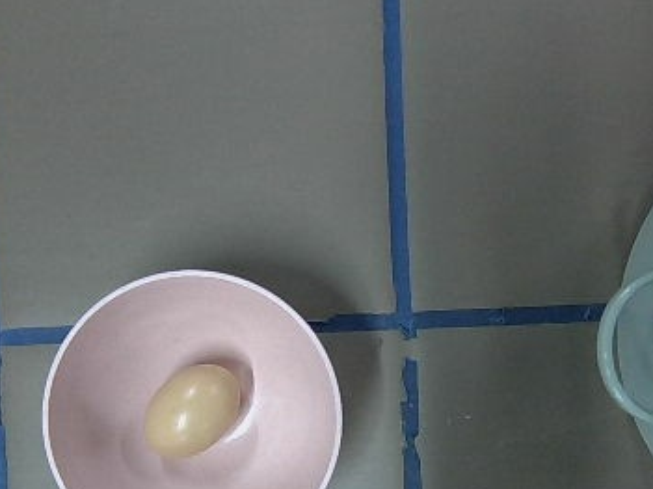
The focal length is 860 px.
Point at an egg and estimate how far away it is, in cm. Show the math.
Position in the image: (192, 408)
Edge pixels: (153, 449), (231, 371)
Apparent size = sqrt((231 - 153)**2 + (449 - 371)**2) = 110 px
Real size ~ 5.8 cm
Depth = focal length * real size / apparent size = 860 * 5.8 / 110 = 45.3 cm
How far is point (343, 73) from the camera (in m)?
0.487
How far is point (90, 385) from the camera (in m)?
0.456
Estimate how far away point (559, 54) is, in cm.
48.5
